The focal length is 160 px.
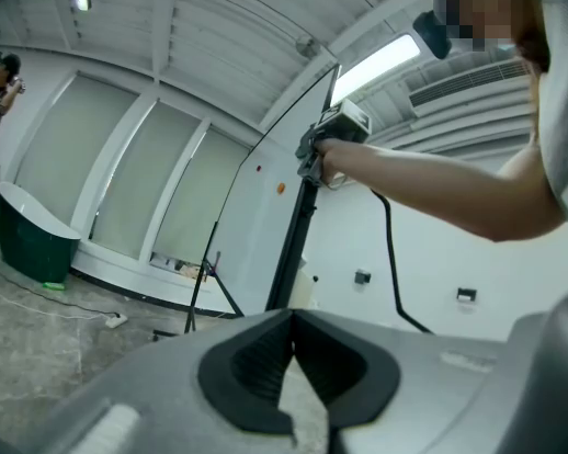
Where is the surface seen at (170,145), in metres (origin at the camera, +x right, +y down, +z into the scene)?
(-1.385, -1.009, 1.680)

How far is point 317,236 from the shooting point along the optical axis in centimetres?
254.9

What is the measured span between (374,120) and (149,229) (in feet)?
9.087

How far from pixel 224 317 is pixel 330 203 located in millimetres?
2234

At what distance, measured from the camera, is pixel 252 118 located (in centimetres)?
195.9

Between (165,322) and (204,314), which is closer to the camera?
(165,322)

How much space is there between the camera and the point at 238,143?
7.090 ft

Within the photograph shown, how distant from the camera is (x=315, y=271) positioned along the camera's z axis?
2.314 m

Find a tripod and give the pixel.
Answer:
[196, 288]

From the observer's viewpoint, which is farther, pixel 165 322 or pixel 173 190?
pixel 173 190

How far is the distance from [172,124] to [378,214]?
279.7 cm

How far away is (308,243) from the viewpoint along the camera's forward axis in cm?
252.7

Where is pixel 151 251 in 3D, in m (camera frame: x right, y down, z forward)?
(-1.468, 0.269, 1.541)

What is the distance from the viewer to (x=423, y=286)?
116.3 cm

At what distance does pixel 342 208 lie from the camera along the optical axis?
2.333m

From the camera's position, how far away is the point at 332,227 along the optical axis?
235.8cm

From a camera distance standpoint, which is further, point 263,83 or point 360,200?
point 360,200

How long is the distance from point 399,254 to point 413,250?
15.0 centimetres
